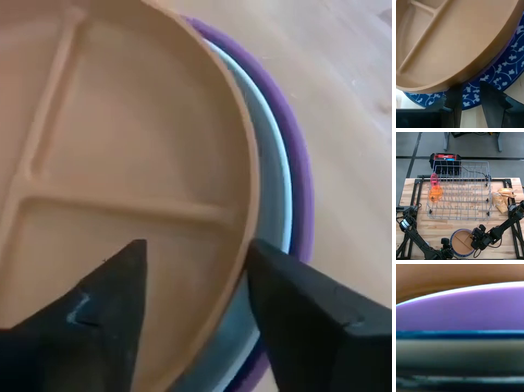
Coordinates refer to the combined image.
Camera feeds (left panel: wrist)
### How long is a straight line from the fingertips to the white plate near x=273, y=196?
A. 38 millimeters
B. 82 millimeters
A

